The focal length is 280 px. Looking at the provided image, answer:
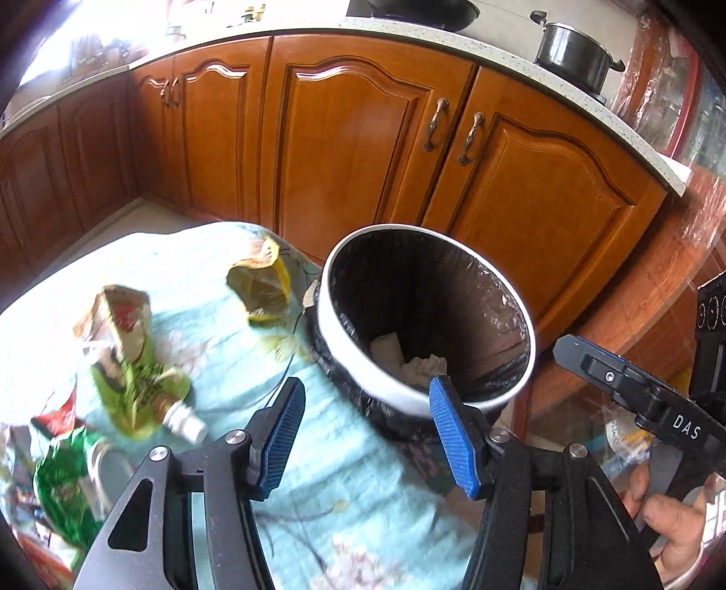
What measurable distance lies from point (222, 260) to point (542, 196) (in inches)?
20.69

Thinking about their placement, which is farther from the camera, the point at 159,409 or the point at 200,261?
the point at 200,261

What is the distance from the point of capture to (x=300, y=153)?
56.9 cm

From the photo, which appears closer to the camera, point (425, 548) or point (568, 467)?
point (568, 467)

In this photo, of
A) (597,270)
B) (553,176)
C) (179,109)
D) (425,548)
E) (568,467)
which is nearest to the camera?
(568,467)

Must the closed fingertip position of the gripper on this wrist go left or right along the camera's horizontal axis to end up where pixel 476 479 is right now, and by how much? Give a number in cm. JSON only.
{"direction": "right", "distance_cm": 2.9}

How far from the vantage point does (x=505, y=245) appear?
526mm

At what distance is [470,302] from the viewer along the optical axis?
0.986 feet

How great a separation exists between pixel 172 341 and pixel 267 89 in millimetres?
619

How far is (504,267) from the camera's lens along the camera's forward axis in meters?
0.564

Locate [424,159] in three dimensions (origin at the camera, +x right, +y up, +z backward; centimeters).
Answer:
(11.0, 28.7, -47.5)

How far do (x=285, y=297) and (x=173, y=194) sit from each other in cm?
108.8

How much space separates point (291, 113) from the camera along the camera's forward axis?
50.4 centimetres

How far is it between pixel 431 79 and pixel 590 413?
0.929 meters

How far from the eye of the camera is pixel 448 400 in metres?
0.094

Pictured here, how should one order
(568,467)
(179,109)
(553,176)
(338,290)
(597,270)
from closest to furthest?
1. (568,467)
2. (338,290)
3. (553,176)
4. (597,270)
5. (179,109)

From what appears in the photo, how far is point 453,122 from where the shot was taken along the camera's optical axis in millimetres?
402

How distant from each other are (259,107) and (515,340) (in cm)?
71.0

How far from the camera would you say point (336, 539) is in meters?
0.117

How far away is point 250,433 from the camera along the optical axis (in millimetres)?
77

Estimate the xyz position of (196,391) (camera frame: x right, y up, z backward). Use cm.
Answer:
(-11.2, -5.4, -15.6)

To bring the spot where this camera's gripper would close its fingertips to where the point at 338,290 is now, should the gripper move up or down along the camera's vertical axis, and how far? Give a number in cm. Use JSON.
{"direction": "up", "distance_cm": 5.0}

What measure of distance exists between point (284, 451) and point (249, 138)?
756mm

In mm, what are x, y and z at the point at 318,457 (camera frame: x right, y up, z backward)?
(-28, -85, -147)

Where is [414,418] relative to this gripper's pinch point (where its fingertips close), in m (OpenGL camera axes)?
(0.031, -0.035, -0.041)

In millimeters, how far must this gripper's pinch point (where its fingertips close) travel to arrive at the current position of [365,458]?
58

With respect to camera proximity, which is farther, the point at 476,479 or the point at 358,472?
the point at 358,472
